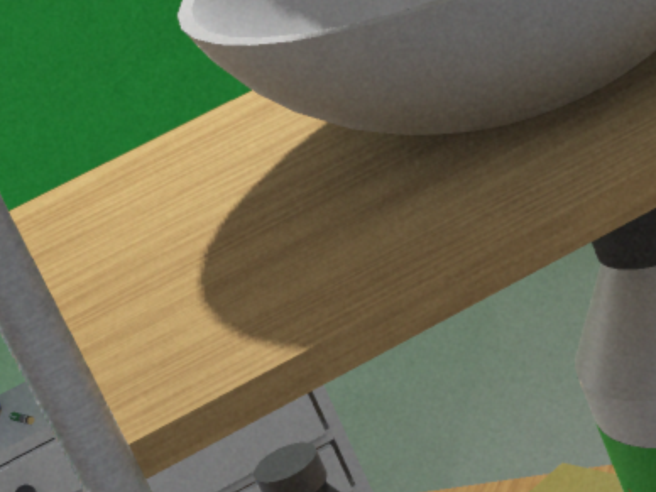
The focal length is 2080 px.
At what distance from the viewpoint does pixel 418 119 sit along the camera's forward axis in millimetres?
396

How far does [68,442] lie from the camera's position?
0.343m

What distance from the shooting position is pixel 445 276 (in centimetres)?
36.0

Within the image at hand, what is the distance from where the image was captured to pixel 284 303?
377 millimetres

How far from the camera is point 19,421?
8.484ft
